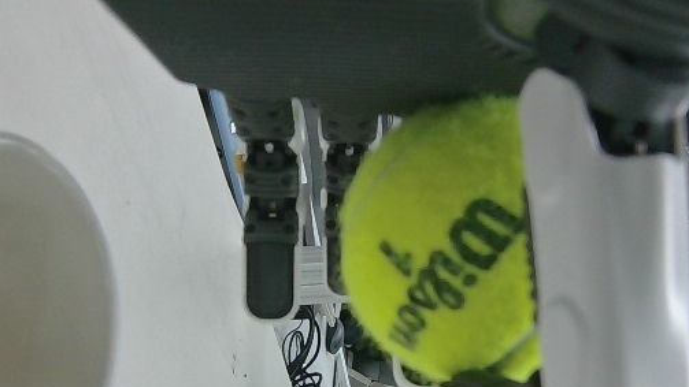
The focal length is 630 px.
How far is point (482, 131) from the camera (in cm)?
10.9
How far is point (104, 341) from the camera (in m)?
0.215
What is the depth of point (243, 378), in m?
0.644
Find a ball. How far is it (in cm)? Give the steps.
Location: (440, 239)
Endpoints: (423, 110), (447, 381)
Apparent size = sqrt((447 - 423)**2 + (381 - 110)**2) = 272 px
Actual size ~ 5.1 cm
Distance from the camera = focal length * actual size / apparent size = 630 * 5.1 / 272 = 11.8 cm
